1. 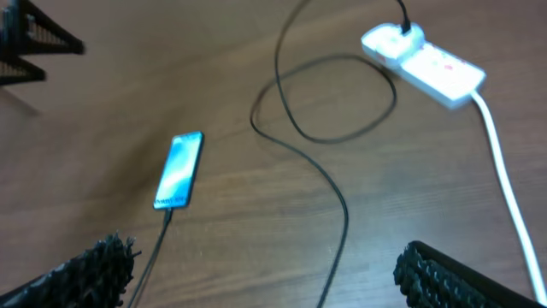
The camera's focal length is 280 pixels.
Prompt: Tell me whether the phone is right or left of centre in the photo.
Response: left

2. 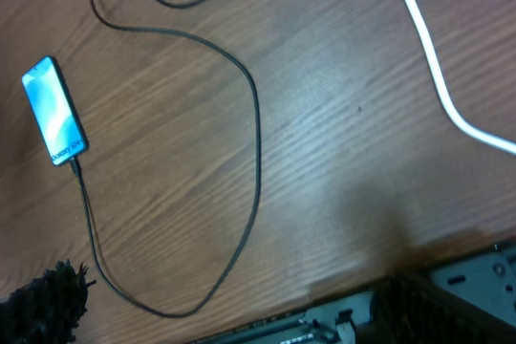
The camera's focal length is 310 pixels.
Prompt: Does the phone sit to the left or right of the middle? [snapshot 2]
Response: left

